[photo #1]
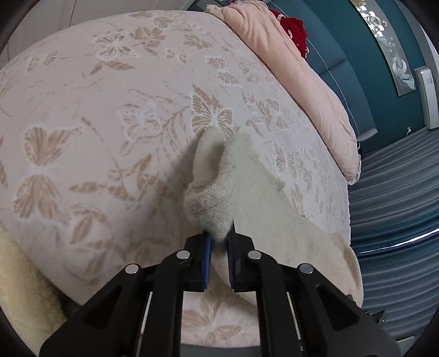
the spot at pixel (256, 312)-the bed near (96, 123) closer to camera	bed near (96, 123)
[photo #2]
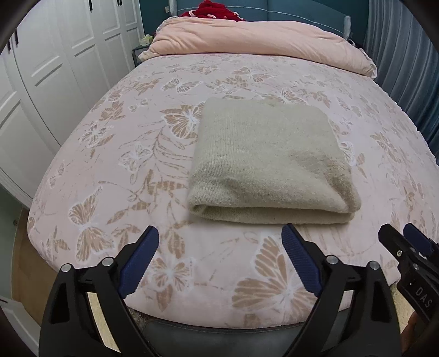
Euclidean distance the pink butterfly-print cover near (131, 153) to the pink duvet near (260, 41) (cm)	88.5
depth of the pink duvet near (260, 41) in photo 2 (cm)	67.4
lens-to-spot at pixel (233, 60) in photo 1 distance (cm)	47.9
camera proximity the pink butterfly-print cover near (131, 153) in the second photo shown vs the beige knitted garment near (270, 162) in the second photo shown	beige knitted garment
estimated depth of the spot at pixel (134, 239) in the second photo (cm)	20.6
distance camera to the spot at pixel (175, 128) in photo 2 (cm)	34.2
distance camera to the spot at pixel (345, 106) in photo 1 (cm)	134.6
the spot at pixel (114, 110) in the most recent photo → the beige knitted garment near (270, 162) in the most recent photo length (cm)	46.2
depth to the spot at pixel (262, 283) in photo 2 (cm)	17.7
